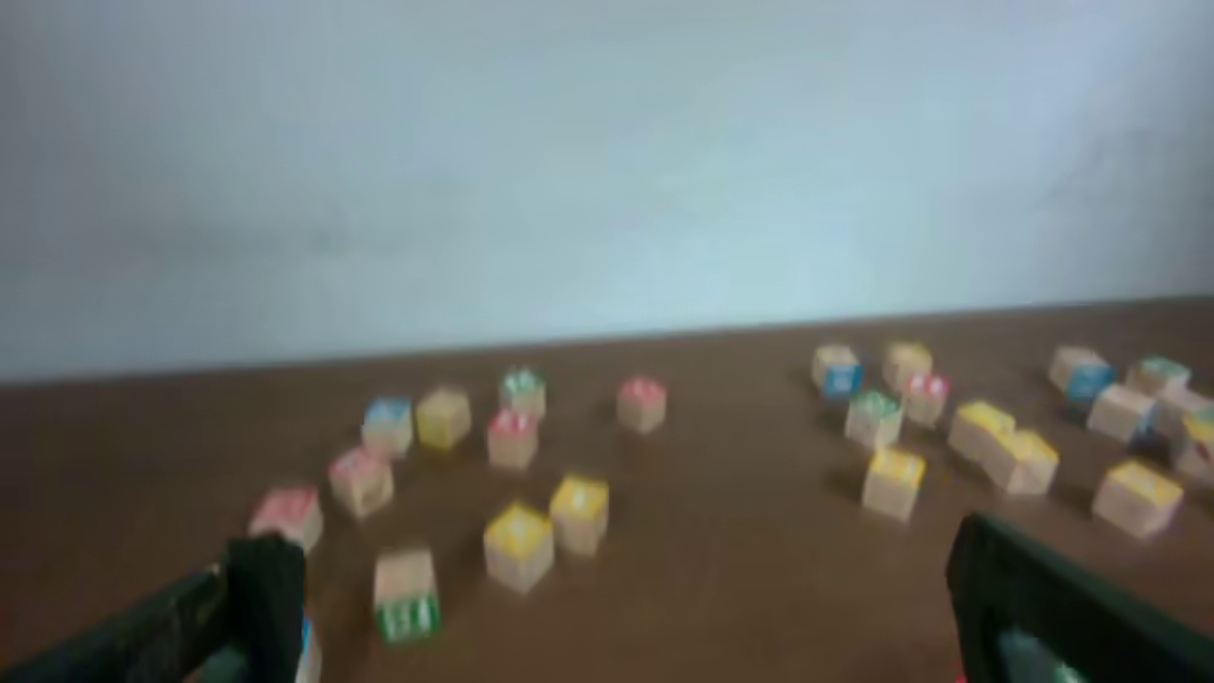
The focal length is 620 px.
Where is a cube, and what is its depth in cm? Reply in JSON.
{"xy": [406, 590], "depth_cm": 32.3}
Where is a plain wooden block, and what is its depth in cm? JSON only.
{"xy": [444, 410], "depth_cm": 48.4}
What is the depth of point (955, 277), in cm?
71.4
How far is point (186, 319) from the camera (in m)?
0.59
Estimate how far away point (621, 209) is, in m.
0.62
